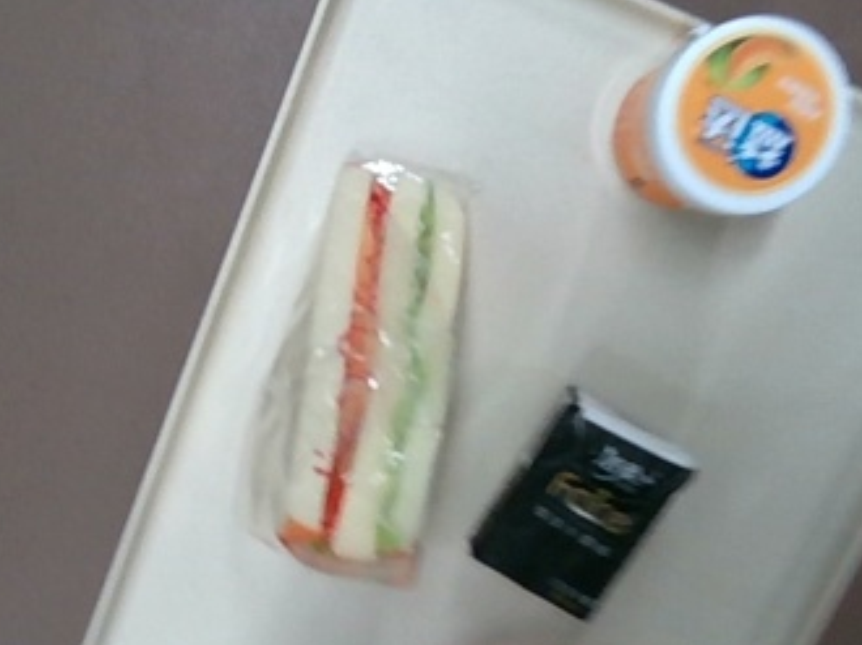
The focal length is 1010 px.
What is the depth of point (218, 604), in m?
0.410
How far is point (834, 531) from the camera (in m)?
0.393
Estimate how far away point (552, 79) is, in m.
0.361
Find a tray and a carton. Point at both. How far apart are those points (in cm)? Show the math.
Tray: at (845, 460), depth: about 38.7 cm
Carton: at (583, 502), depth: about 36.6 cm
Difference in the image plane: about 10.6 cm
Depth difference = 38.7 - 36.6 = 2.1 cm
Straight-line distance = sqrt(difference in the image plane^2 + depth difference^2) = sqrt(10.6^2 + 2.1^2) = 10.8 cm
